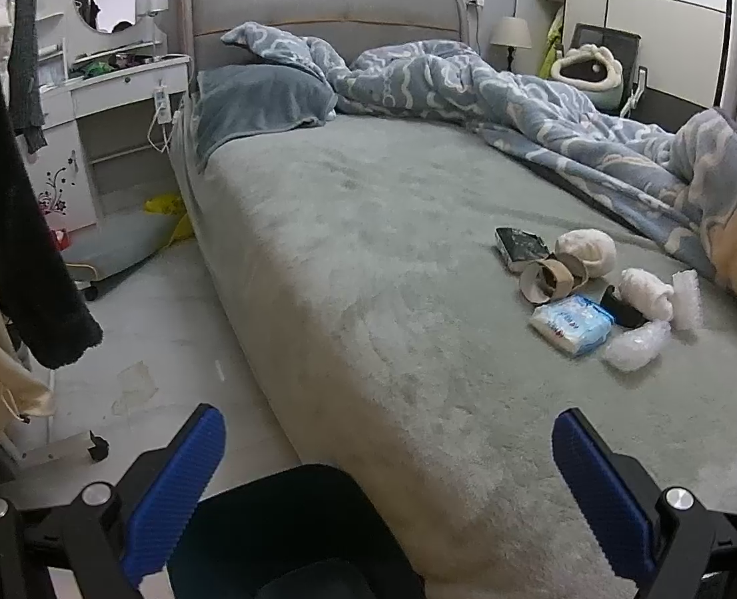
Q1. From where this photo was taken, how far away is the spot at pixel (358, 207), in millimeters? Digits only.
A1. 567

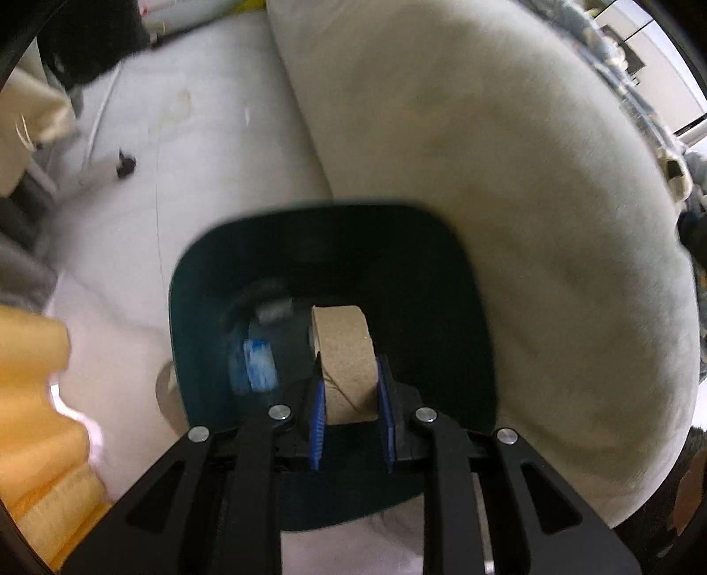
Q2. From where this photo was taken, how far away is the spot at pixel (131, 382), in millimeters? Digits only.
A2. 336

